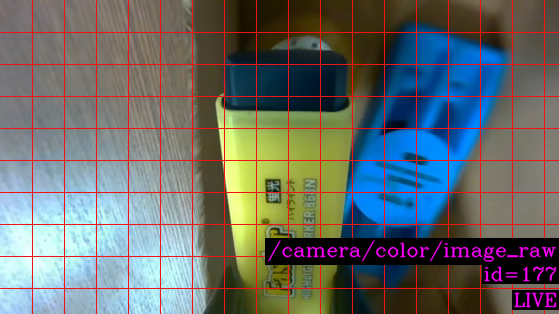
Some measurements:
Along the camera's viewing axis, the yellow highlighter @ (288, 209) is 7 centimeters out.
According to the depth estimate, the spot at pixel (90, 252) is 22 centimeters from the camera.
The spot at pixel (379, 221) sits 18 centimeters from the camera.
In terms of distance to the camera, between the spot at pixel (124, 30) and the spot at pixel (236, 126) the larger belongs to the spot at pixel (124, 30).
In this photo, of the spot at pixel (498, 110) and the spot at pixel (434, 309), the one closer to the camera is the spot at pixel (498, 110).
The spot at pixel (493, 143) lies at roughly 17 centimeters from the camera.
